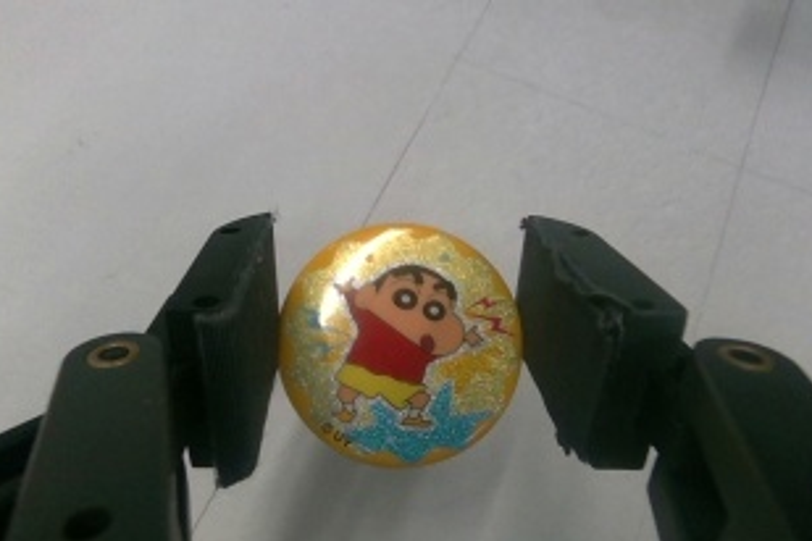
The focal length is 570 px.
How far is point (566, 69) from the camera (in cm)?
18.3
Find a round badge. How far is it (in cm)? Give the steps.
Location: (400, 350)
Edges: (399, 224), (399, 466)
Span in the image = 466 - 224 = 242 px
Actual span ≈ 3.9 cm
Distance = focal length × actual span / span in the image = 570 × 3.9 / 242 = 9.2 cm
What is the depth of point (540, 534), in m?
0.13
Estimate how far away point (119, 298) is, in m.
0.15
